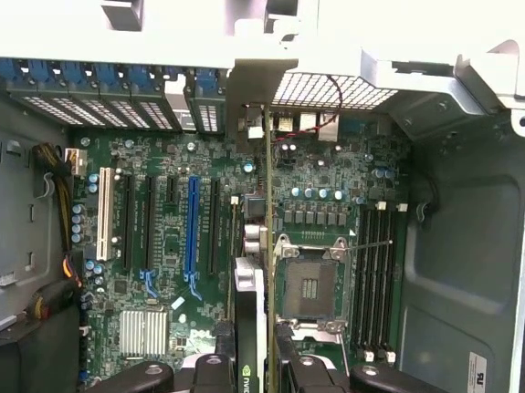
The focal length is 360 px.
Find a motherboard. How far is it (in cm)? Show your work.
Location: (171, 205)
Endpoints: (83, 258), (404, 238)
Apparent span = √((404 - 83)² + (258 - 238)²) = 322 px
Real span ≈ 30.9 cm
Distance from the camera = focal length · real span / apparent span = 360 · 30.9 / 322 = 34.5 cm
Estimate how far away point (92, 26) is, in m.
0.354
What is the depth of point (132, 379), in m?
0.093
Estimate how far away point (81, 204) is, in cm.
34.0
